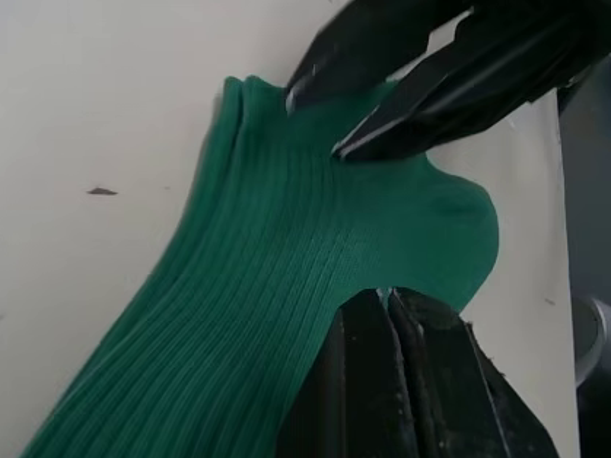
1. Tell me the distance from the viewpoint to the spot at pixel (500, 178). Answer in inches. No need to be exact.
9
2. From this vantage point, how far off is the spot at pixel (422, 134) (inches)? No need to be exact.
6
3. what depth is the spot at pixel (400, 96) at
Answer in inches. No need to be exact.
6
